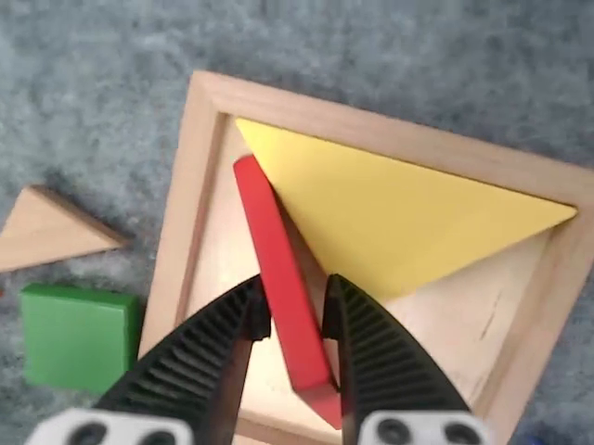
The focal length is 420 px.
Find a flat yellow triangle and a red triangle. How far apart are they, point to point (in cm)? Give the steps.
Flat yellow triangle: at (399, 218), depth: about 12.4 cm
Red triangle: at (279, 251), depth: about 11.6 cm
Offset across the image: about 3.6 cm
Depth offset = 12.4 - 11.6 = 0.8 cm
Distance = sqrt(offset across the image^2 + depth offset^2) = sqrt(3.6^2 + 0.8^2) = 3.7 cm
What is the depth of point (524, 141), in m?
0.124
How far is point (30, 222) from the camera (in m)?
0.134
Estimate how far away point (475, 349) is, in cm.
13.9
